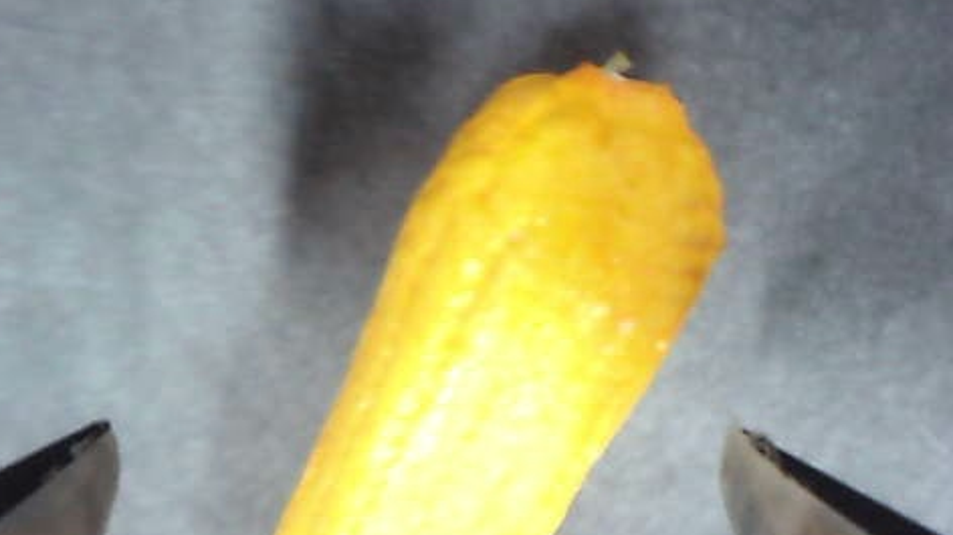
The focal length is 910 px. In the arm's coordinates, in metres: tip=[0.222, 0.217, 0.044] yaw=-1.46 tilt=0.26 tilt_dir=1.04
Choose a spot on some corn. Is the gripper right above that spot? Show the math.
Corn: at (489, 408)
Spot straight below the gripper: (435, 447)
Error right in the picture ≈ 0.009 m
Error up in the picture ≈ 0.009 m
Picture right, in the arm's axes = (cos(yaw), sin(yaw)) = (cos(-1.46), sin(-1.46)) = (0.111, -0.994)
Picture up, in the arm's axes = (-sin(yaw), cos(yaw)) = (0.994, 0.111)
Move = error right · picture right + error up · picture up = 0.009 · (0.111, -0.994) + 0.009 · (0.994, 0.111) = (0.010, -0.008) m
New position = tip + move = (0.222, 0.217) + (0.010, -0.008) = (0.232, 0.209) m
Length of the move = √(0.010² + (-0.008)²) = 0.013 m
Lined up (within 0.02 m)? 0.013 < 0.02, so yes
